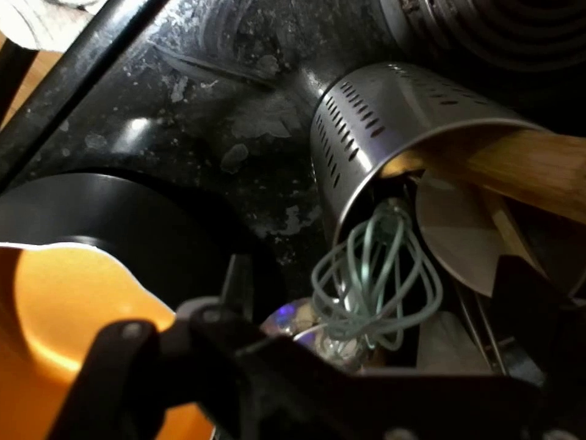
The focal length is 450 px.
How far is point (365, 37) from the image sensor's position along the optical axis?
0.33 m

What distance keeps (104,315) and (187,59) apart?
0.24 metres

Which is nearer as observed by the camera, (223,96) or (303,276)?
(223,96)

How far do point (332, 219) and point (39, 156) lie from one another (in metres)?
0.28

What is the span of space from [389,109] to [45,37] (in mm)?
313

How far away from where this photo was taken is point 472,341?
8.73 inches

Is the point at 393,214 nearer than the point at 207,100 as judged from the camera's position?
Yes

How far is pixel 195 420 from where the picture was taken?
1.171 feet

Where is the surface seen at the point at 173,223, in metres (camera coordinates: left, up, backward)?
(0.085, -0.002, -0.320)

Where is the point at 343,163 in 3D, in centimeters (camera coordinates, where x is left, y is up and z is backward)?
(-2.3, 2.6, -20.5)

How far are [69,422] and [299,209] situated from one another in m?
0.31

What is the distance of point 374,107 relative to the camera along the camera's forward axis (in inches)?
8.88

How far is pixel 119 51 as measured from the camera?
1.066ft

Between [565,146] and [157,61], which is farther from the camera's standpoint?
[157,61]

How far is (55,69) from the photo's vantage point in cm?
32.4

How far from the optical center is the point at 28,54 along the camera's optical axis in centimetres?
38.8

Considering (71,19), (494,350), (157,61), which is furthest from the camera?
(71,19)

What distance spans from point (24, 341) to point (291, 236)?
0.26 meters

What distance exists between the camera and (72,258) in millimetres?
380

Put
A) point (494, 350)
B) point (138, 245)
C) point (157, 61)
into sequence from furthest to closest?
point (157, 61) → point (138, 245) → point (494, 350)

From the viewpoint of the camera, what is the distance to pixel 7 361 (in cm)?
38.9

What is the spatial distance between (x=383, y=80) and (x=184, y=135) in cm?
16.7

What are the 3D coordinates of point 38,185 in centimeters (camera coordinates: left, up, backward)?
(17.9, 2.4, -31.4)
